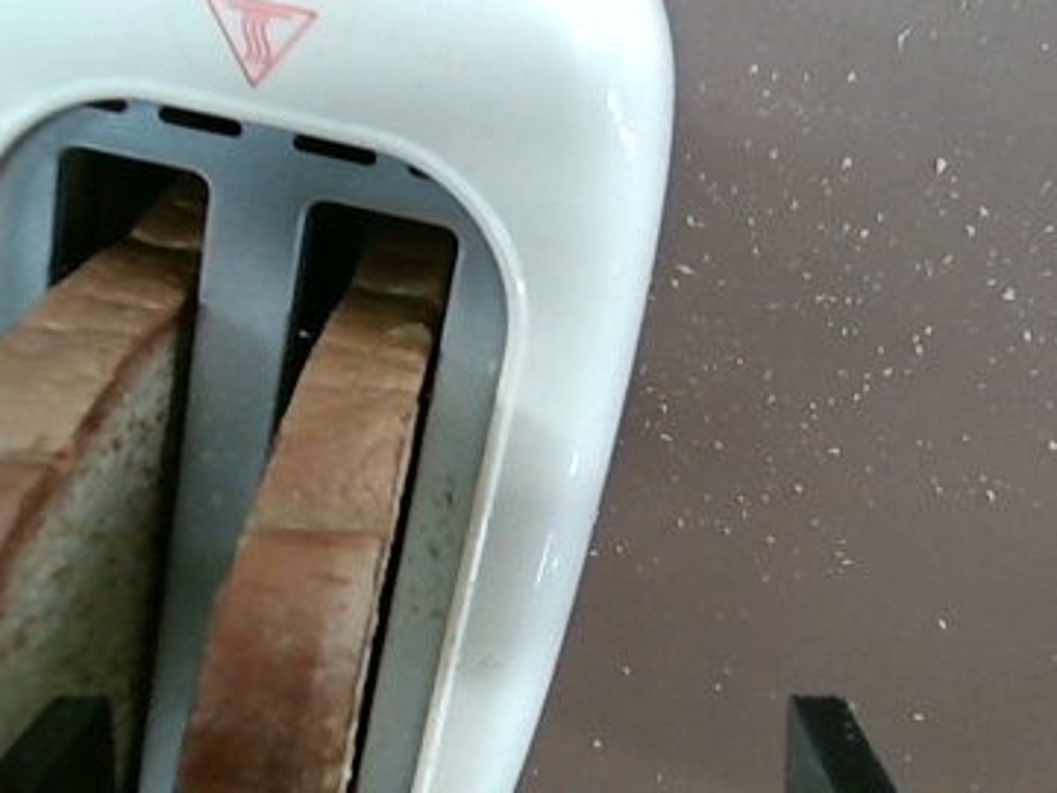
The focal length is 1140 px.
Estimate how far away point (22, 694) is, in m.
0.15
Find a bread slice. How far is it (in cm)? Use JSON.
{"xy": [265, 762], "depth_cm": 12.6}
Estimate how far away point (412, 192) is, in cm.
17.9
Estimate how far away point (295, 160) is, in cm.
18.0
